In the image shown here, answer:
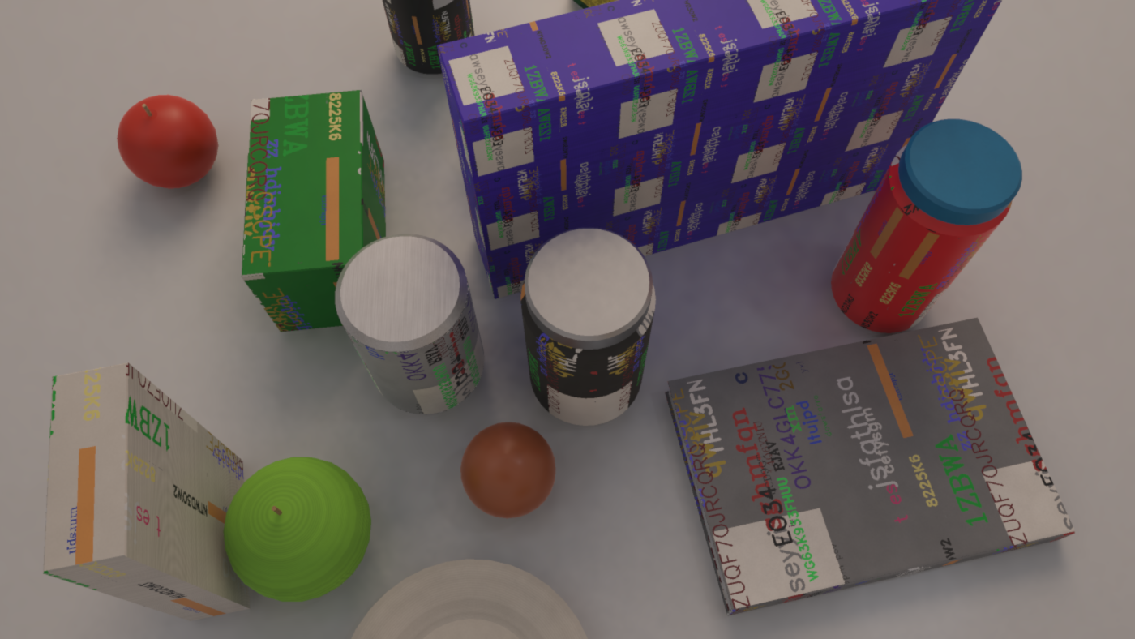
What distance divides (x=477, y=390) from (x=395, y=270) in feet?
0.393

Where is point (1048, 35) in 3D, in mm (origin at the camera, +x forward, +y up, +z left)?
(714, 226, -383)

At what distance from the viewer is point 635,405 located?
583 mm

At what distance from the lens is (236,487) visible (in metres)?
0.545

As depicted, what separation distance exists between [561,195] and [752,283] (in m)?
0.169

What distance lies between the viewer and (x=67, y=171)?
665mm

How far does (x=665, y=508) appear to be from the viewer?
0.554 meters

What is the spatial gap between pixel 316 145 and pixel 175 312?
0.514ft

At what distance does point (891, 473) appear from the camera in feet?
1.775

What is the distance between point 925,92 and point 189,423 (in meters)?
0.474

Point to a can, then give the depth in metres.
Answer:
[412,322], 0.488 metres

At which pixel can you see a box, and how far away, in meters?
[309,202], 0.556 meters

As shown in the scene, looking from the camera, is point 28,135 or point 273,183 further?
point 28,135

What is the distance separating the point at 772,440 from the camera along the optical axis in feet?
1.806

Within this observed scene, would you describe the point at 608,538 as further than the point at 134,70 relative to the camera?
No

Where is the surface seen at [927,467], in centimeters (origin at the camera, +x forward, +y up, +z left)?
(54.3, -9.0, -21.8)

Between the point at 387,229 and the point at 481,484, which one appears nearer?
the point at 481,484

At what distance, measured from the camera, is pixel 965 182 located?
47.4 centimetres

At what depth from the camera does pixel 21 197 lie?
0.655 m
